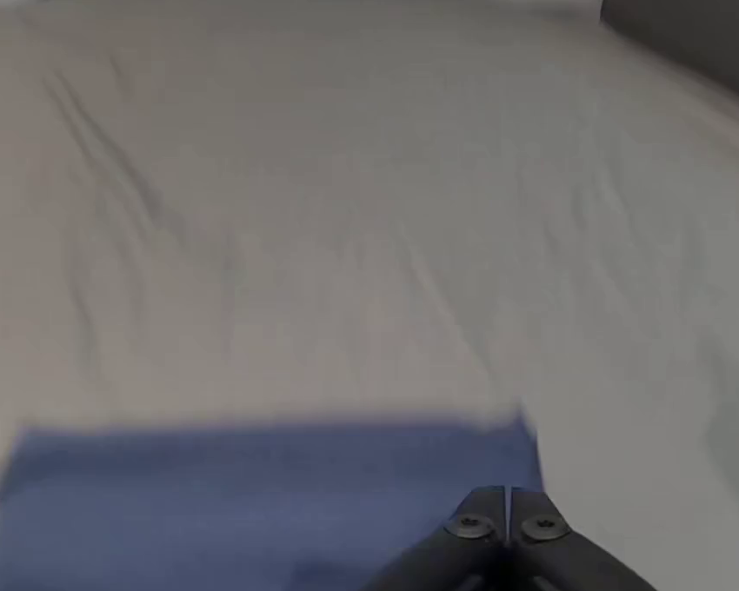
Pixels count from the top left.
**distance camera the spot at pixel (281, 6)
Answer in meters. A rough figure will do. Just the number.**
0.78

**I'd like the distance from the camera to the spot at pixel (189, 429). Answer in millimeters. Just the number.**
219

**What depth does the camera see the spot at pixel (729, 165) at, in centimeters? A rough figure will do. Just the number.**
48

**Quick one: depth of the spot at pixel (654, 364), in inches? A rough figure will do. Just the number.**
10

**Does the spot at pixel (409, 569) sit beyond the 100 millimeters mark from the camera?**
No

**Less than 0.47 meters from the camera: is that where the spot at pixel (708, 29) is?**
No

